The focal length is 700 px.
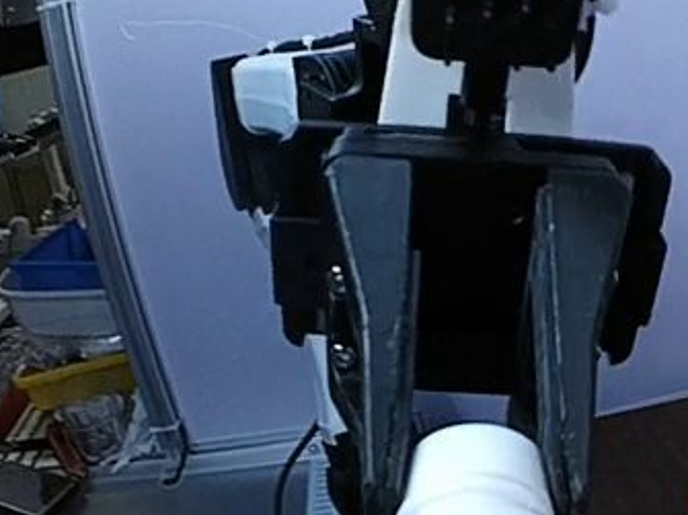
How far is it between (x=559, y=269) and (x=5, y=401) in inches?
38.91

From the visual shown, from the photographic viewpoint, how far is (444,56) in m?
0.138

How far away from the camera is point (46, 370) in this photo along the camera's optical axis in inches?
36.31

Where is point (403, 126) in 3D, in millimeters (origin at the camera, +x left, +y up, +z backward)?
(-15, 34, -181)

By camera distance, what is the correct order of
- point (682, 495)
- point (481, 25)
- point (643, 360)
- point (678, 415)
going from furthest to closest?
point (643, 360)
point (678, 415)
point (682, 495)
point (481, 25)

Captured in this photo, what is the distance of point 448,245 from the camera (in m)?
0.168

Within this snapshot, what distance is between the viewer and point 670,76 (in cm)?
65.6

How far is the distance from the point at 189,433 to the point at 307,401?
15.1 centimetres

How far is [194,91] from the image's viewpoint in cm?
67.2

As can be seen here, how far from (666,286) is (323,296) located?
25.99 inches

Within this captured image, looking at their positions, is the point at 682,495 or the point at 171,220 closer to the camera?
the point at 682,495

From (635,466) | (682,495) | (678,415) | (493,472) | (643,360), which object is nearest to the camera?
(493,472)

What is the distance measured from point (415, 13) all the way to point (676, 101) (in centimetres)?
63.8

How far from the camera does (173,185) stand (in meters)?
0.705

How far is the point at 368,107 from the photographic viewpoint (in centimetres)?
27.8

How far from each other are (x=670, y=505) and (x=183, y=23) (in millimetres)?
657

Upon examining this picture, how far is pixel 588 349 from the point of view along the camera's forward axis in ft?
0.382

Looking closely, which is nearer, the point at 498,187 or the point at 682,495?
the point at 498,187

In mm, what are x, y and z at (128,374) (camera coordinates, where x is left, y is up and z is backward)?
(298, -156, -920)

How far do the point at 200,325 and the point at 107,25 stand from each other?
1.085 feet

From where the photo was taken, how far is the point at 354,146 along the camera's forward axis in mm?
165

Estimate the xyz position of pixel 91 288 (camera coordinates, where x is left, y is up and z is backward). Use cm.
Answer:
(34.7, -4.0, -91.5)

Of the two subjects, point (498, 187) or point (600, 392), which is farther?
point (600, 392)
